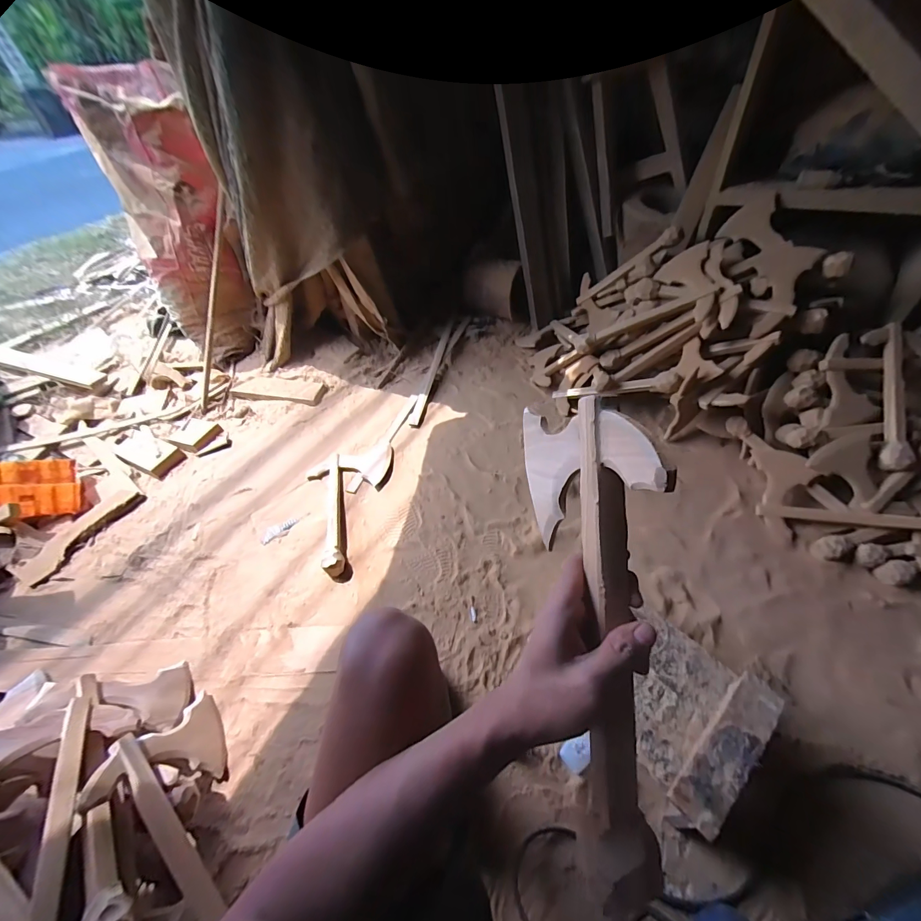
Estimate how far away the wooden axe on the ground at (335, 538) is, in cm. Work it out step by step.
Edge pixels: (387, 442), (326, 574)
True span ≈ 39.1 cm
Span in pixels = √((387 - 326)² + (574 - 442)²) = 145 px
Focal length ≈ 400 px
Distance from the camera = focal length × true span / span in pixels = 400 × 39.1 / 145 = 107.9 cm
